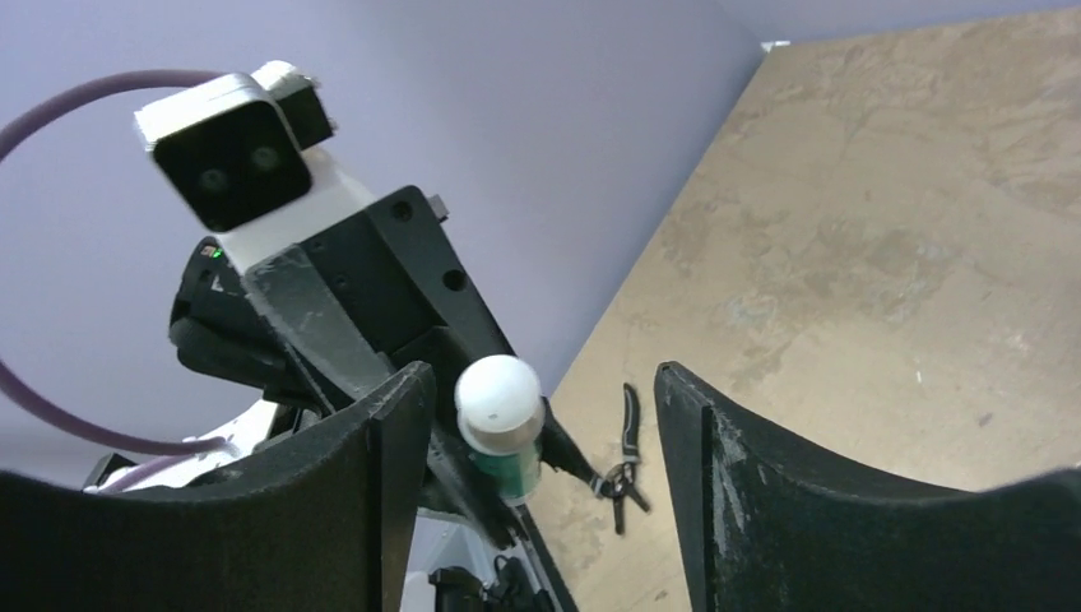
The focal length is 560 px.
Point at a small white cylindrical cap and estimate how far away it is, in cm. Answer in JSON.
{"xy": [497, 389], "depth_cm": 12.4}
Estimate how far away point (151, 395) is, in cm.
67.0
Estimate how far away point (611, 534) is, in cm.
60.0
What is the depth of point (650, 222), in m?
0.826
